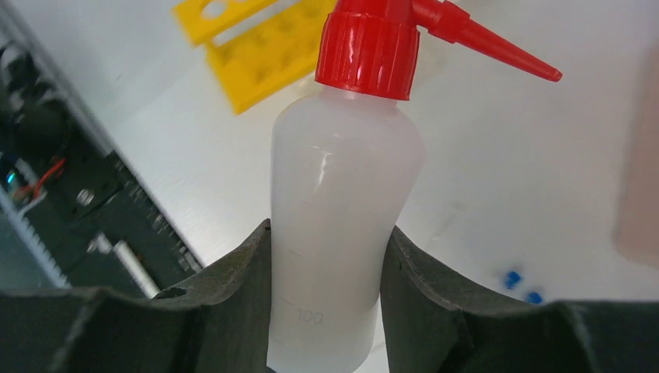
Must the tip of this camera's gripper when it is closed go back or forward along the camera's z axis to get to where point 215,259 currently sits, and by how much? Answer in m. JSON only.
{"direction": "forward", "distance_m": 0.206}

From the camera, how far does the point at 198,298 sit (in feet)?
0.22

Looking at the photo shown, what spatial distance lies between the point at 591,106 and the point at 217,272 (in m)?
0.44

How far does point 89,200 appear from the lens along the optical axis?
0.36 m

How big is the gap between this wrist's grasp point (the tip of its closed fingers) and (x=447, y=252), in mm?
241

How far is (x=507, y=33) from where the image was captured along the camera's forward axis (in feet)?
1.25

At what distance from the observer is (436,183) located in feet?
1.19

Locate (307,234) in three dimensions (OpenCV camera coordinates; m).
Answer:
(-0.008, 0.016, 0.112)

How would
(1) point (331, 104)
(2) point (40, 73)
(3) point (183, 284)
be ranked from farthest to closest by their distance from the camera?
(2) point (40, 73) > (1) point (331, 104) > (3) point (183, 284)

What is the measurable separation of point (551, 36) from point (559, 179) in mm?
167

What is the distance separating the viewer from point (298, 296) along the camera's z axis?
4.73 inches

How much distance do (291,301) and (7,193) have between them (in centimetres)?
42.3

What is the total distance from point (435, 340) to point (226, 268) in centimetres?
5.5

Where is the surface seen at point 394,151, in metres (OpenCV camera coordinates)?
(0.020, -0.011, 0.107)

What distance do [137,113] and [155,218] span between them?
123mm

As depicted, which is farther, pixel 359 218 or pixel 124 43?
pixel 124 43

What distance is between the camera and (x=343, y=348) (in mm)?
128

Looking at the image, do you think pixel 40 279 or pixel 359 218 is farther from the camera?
pixel 40 279

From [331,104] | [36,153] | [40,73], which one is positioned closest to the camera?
[331,104]

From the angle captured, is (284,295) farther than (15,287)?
No

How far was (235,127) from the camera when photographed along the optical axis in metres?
0.38

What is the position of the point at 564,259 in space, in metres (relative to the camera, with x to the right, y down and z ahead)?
(0.243, 0.076, 0.347)

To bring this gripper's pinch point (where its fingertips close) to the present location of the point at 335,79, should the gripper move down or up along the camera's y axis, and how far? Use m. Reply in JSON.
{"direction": "up", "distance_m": 0.051}

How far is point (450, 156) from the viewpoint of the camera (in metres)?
0.36

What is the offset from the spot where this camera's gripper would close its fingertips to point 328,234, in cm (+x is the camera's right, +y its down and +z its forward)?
(0.0, -0.1, -3.8)

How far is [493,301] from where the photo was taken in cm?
6.5

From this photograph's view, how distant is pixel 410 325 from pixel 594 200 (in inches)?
14.78
